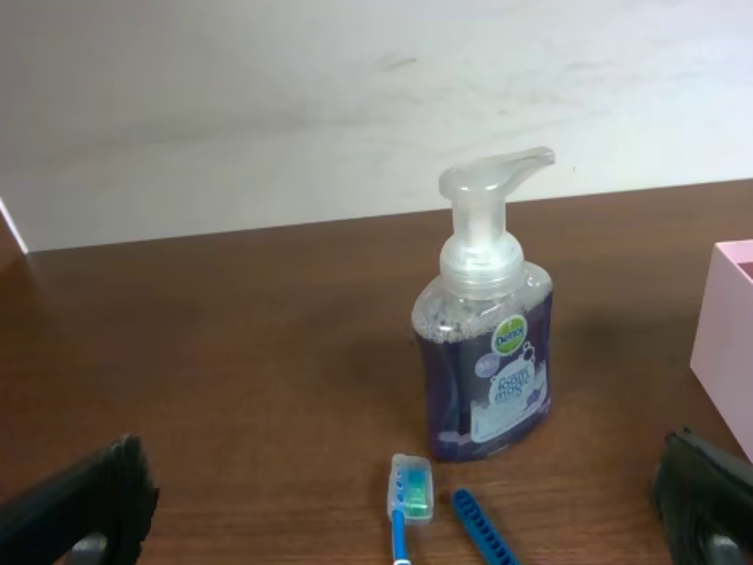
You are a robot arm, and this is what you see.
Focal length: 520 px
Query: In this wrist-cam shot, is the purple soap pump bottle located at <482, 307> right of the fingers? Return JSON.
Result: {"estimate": true}
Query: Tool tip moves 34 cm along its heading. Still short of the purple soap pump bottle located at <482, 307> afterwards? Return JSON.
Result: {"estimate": false}
